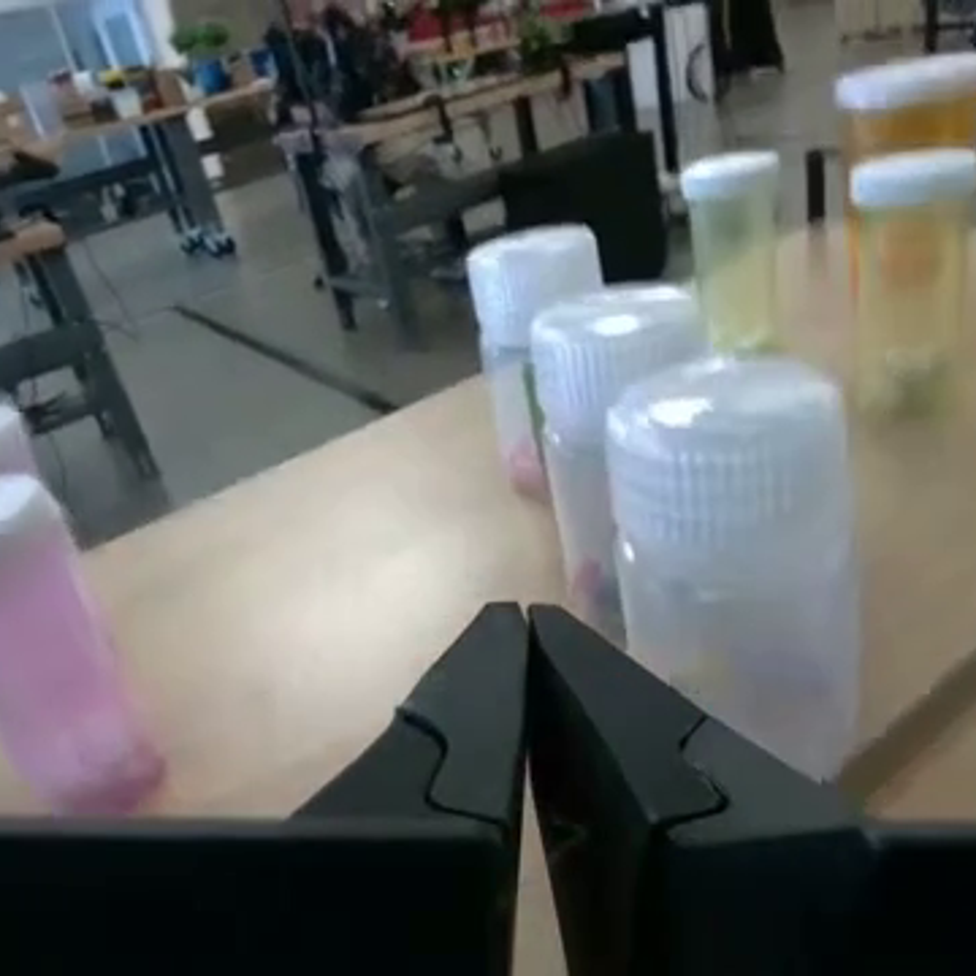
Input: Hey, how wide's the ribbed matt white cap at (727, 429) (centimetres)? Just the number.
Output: 3.2
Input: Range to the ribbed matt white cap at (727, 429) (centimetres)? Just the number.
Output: 11.9
